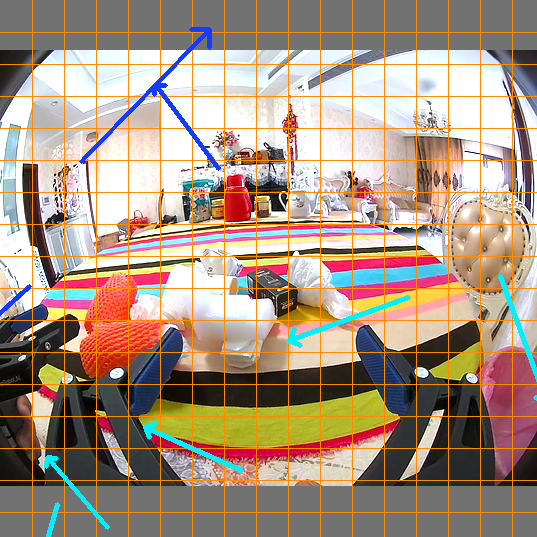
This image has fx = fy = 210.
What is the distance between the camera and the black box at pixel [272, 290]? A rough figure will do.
0.3 metres
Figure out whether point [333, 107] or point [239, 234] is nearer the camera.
point [239, 234]
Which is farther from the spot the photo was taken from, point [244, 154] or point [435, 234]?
point [435, 234]
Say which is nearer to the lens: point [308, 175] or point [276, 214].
point [276, 214]
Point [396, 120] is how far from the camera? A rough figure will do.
3.2 metres
